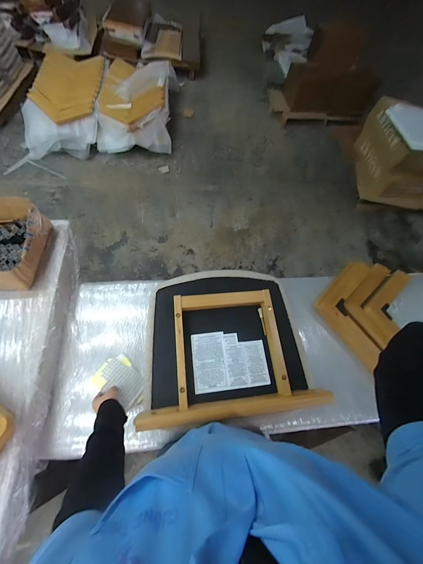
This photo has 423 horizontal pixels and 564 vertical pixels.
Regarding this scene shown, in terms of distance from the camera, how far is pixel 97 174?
205.4 centimetres

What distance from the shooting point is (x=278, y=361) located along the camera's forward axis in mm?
639

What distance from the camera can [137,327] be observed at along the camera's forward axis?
766mm

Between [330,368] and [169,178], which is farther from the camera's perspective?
[169,178]

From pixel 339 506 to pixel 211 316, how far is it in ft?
1.732

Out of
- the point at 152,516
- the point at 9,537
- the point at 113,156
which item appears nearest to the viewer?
the point at 152,516

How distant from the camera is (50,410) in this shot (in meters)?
0.651

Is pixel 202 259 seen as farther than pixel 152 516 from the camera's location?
Yes

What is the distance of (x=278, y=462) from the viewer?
23.8 cm

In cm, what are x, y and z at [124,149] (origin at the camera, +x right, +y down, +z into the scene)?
(-78.9, -119.6, 206.4)

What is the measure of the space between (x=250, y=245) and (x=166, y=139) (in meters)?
1.318

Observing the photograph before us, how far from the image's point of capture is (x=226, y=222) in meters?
1.897

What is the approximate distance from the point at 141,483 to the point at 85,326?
2.097 ft

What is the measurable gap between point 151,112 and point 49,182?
1.071 metres

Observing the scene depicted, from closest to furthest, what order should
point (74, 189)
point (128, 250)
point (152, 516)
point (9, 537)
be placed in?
point (152, 516) → point (9, 537) → point (128, 250) → point (74, 189)

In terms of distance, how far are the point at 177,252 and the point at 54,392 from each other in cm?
123.3

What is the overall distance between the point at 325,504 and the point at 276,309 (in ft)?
1.847

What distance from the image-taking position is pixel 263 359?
0.664m

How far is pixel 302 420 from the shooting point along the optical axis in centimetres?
75.6

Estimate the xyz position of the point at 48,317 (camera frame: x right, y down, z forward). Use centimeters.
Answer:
(-49.3, 10.7, 68.9)

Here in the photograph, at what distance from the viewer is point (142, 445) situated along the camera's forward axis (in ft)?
2.157

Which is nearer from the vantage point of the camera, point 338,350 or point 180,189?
point 338,350

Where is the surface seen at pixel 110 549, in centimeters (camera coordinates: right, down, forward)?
(-8.0, 20.9, 17.9)
